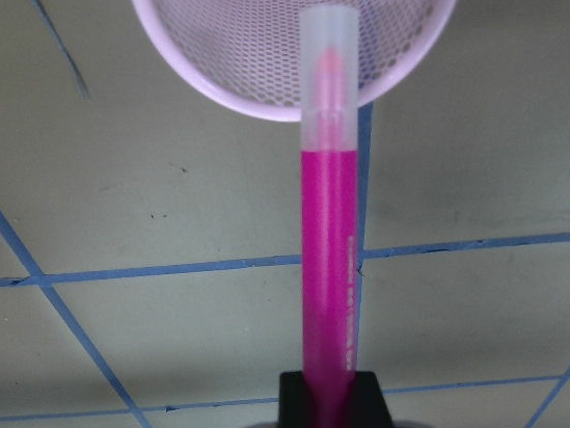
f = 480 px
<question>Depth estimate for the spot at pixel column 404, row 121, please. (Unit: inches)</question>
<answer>11 inches</answer>
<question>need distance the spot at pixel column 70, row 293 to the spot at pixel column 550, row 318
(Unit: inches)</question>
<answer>17 inches</answer>
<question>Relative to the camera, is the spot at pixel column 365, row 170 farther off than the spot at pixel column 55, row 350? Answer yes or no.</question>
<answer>no</answer>
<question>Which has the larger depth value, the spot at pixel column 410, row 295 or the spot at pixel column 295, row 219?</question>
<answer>the spot at pixel column 410, row 295</answer>
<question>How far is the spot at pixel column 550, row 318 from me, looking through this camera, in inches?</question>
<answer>17 inches</answer>
